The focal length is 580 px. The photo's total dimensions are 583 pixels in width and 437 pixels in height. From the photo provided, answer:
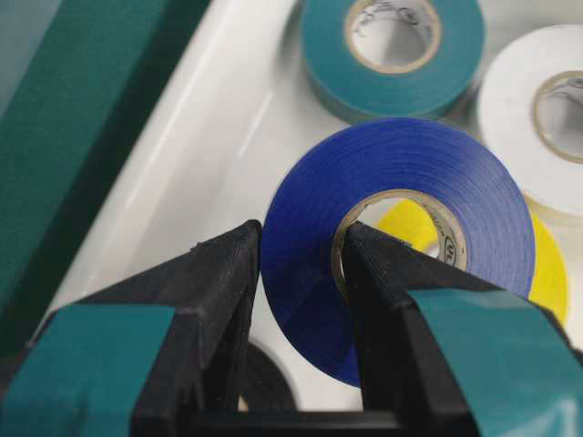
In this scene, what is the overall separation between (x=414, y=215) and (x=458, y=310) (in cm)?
13.3

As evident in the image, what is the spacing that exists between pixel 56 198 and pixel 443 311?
199 millimetres

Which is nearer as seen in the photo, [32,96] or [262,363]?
[262,363]

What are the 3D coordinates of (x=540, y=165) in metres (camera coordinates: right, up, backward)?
(0.094, 0.018, -0.210)

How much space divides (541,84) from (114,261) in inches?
6.62

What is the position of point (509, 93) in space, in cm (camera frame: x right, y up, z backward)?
(8.5, 4.5, -21.6)

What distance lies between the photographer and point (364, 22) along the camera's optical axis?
9.32 inches

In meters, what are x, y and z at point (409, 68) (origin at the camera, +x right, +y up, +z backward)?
(0.049, 0.056, -0.220)

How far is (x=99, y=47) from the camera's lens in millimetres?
251

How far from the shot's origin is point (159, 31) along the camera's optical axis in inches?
9.88

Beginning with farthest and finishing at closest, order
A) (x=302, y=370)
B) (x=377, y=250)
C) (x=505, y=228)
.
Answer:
(x=302, y=370), (x=505, y=228), (x=377, y=250)

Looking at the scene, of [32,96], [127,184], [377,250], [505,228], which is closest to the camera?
[377,250]

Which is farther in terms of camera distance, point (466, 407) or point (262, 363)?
point (262, 363)

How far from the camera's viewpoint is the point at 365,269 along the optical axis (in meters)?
0.106

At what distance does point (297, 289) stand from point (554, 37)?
6.09 inches

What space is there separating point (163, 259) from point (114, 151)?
5.5 centimetres

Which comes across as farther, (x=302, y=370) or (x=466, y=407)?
(x=302, y=370)

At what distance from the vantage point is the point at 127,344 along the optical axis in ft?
0.242

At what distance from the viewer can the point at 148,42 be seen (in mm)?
250

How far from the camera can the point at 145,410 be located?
6.5 centimetres

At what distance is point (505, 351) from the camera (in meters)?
0.070

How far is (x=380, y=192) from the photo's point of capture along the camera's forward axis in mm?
134

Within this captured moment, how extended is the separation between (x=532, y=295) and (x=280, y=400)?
96 millimetres
